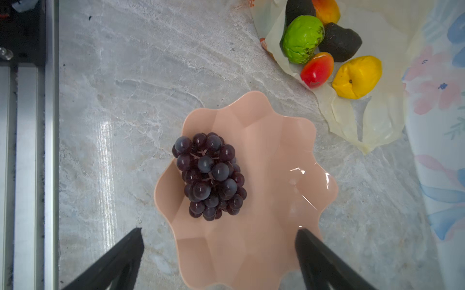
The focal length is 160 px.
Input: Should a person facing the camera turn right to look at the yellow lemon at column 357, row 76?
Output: no
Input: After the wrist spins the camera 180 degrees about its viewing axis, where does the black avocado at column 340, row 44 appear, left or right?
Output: left
